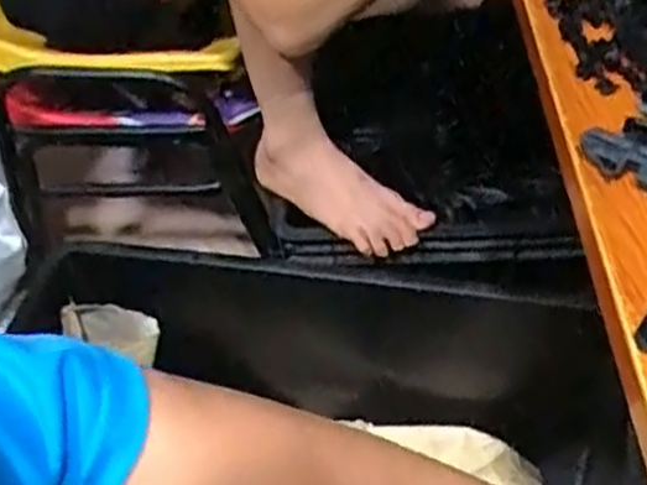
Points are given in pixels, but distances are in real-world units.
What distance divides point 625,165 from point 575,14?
17.1cm

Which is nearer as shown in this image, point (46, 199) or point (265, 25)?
point (265, 25)

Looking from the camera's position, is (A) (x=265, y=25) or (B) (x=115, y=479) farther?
(A) (x=265, y=25)

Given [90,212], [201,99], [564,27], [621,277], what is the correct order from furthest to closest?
[90,212] > [201,99] > [564,27] > [621,277]

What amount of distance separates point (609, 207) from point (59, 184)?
0.834 metres

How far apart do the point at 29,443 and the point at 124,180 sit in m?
0.927

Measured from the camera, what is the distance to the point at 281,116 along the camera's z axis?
0.931 metres

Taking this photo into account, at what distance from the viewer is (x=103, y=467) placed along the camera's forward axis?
0.294m

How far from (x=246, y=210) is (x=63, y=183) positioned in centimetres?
27.0

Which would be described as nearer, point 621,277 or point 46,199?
point 621,277

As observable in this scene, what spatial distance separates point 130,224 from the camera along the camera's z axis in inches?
53.44

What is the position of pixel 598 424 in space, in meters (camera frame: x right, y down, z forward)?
(0.343, 0.228, 1.087)

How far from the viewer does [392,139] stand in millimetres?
1306

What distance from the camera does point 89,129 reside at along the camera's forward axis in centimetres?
107.7

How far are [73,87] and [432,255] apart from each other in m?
0.459

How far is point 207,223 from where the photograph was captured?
4.409 feet

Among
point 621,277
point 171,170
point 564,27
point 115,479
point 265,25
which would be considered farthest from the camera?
point 171,170

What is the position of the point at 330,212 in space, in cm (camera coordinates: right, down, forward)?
(0.8, -3.2, 92.5)

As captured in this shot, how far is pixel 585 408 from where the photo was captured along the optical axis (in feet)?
3.539

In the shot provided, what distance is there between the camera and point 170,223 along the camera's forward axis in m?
1.358

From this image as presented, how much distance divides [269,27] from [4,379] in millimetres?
548

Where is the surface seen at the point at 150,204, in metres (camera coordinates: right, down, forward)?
(-0.255, -0.056, 1.314)

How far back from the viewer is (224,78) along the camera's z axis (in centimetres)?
104.8
